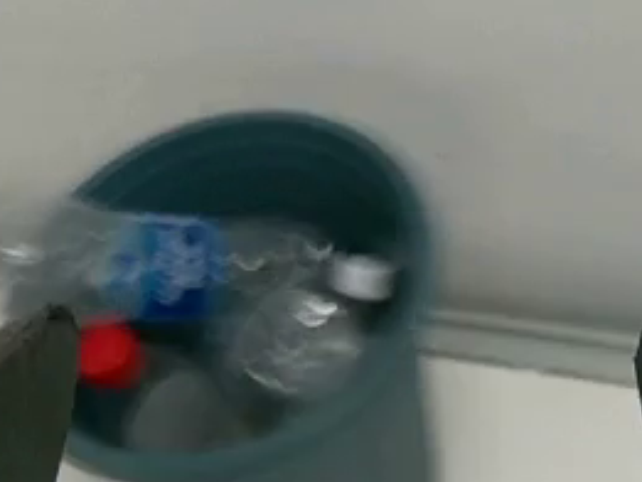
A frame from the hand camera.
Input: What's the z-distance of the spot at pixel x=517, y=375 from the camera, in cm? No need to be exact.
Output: 69 centimetres
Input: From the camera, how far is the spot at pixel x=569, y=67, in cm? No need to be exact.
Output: 56 centimetres
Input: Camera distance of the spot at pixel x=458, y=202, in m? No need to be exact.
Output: 0.69 metres
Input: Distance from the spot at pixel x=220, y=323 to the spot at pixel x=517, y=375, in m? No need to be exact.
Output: 0.27 metres
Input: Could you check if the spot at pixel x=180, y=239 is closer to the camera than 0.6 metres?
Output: yes
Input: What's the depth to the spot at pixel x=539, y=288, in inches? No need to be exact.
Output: 29 inches
